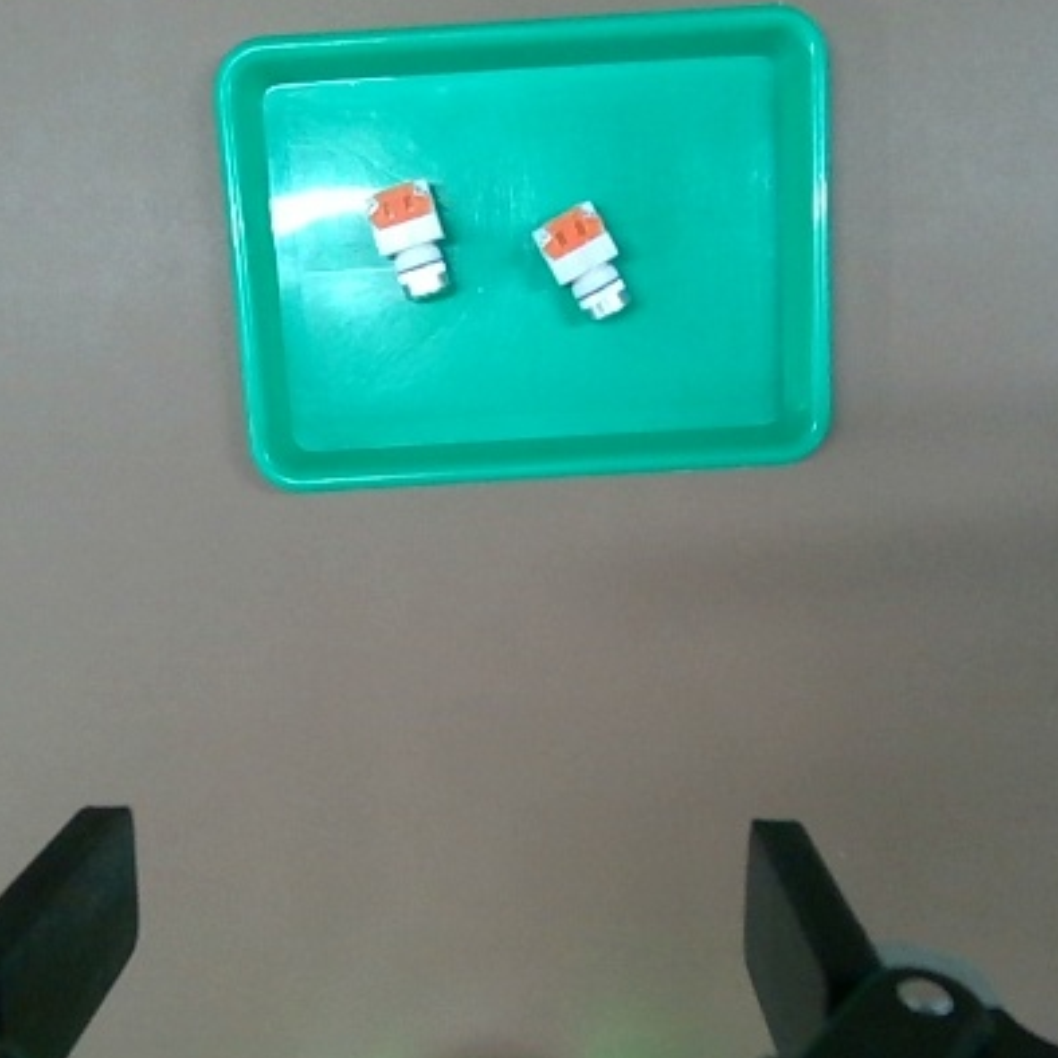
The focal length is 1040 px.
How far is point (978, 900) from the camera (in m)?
0.685
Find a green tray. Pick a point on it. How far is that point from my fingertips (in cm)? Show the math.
Where the fingertips would meet: at (442, 880), depth ≈ 16.4 cm
Green tray: at (680, 119), depth ≈ 59.6 cm
Ahead = object depth - fingertip depth = 59.6 - 16.4 = 43.2 cm
Right of the fingertips ≈ 10.9 cm
Down from the fingertips ≈ -27.3 cm
Distance = sqrt(ahead^2 + right^2 + down^2) = sqrt(43.2^2 + 10.9^2 + (-27.3)^2) = 52.3 cm
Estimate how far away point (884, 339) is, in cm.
62.0
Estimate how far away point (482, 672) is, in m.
0.654
